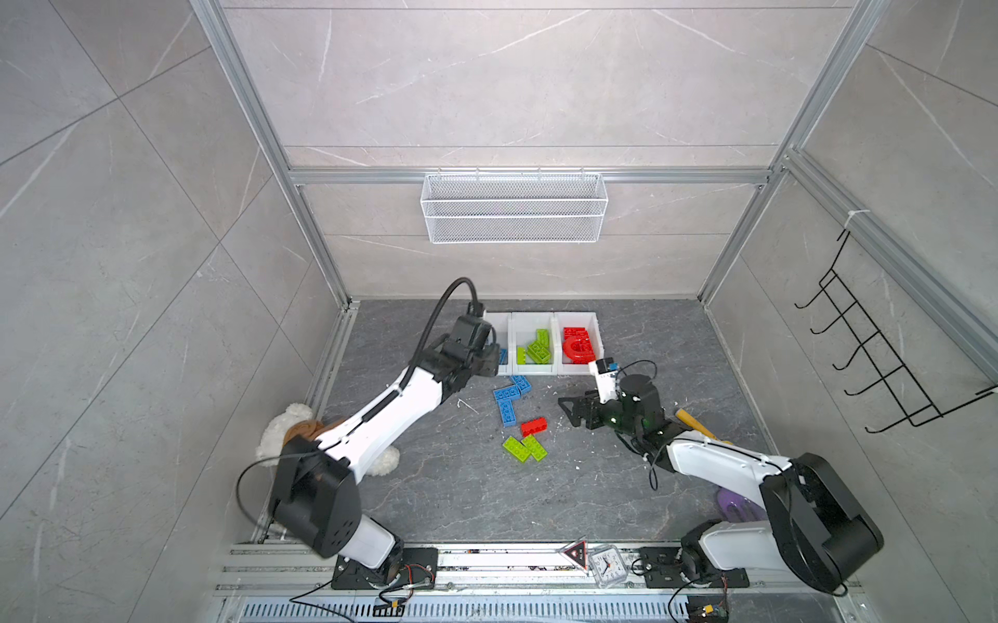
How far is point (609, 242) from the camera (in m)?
1.11
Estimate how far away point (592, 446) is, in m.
0.92
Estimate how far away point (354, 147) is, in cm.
89.5
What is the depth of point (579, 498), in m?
0.84
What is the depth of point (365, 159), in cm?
91.6
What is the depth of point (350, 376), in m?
1.05
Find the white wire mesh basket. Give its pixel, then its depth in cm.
(573, 213), 89.9 cm
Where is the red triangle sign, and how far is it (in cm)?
(580, 550), 76.9 cm
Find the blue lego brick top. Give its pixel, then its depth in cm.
(524, 384), 100.6 cm
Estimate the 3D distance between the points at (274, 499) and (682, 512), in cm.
78.2
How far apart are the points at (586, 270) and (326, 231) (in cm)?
78.1
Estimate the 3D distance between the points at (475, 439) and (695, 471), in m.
0.50
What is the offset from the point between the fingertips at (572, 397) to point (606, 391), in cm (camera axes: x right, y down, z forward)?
5.7, -2.8, -8.9
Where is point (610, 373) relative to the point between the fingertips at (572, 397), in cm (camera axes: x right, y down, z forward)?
6.4, -6.7, -9.7
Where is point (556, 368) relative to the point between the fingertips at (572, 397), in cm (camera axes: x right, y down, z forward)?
-2.0, -5.4, 12.8
